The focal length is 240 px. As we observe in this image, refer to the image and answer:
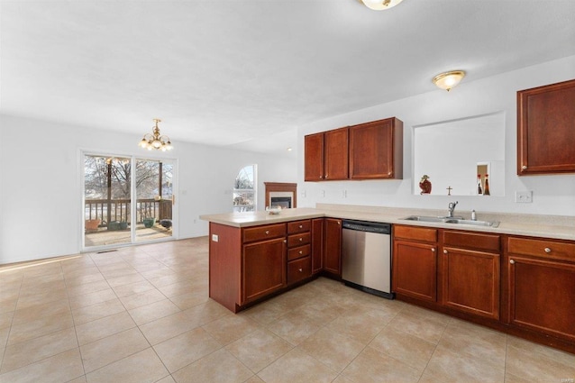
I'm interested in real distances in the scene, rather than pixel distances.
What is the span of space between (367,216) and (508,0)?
2168mm

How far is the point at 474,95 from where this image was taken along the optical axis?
270 centimetres

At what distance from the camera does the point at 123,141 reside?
202 inches

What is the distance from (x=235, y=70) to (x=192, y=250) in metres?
3.75

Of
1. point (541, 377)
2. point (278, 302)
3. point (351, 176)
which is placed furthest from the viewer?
point (351, 176)

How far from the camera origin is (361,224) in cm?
287

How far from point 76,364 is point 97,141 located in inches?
177

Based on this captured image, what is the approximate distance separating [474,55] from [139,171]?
6.07 metres

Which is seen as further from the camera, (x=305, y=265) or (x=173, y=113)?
(x=173, y=113)

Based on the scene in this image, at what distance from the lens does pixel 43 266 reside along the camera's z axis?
3851 millimetres

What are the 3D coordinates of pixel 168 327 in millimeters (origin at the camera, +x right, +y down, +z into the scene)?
(-1070, 1227, 2160)

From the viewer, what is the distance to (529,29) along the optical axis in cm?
183

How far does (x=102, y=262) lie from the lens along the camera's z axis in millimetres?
4074

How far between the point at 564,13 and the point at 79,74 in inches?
166

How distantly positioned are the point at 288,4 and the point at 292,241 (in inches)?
87.4

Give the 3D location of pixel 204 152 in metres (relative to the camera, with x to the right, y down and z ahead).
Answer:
(-2.25, -1.05, 6.46)

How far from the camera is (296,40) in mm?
1974

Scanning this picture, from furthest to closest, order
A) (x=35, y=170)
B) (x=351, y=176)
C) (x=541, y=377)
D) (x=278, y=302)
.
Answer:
(x=35, y=170) > (x=351, y=176) > (x=278, y=302) > (x=541, y=377)

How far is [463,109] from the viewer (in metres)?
2.78

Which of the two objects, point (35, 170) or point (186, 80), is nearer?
point (186, 80)

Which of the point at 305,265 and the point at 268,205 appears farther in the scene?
the point at 268,205

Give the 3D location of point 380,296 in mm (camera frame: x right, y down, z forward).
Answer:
(1073, 1202, 2754)

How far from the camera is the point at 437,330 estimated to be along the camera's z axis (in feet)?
6.94
